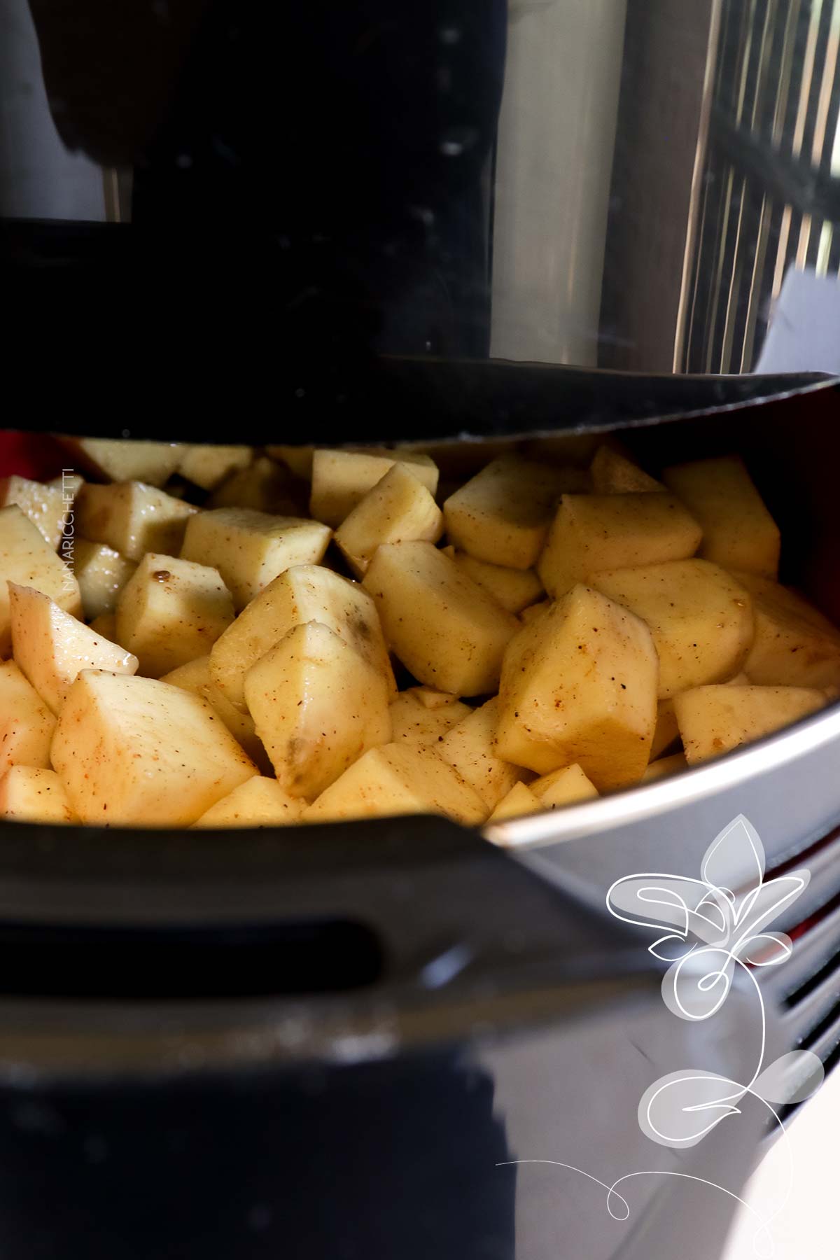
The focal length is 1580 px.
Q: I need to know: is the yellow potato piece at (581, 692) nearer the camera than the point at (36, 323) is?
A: No
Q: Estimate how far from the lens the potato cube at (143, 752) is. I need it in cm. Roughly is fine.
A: About 28 centimeters
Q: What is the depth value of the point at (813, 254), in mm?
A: About 234 millimeters
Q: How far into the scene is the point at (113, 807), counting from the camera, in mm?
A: About 271 millimeters
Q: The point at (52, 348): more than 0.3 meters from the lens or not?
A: No
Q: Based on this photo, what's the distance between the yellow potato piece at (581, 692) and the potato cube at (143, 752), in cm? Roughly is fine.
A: About 8 centimeters
